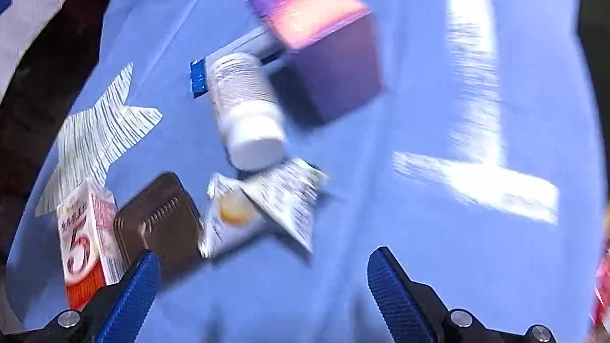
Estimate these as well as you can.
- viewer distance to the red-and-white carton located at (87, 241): 22.2cm
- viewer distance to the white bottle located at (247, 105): 20.0cm
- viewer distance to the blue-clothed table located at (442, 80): 19.8cm
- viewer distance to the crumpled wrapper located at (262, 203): 18.7cm
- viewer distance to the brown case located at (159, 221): 21.1cm
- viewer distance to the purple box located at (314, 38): 15.7cm
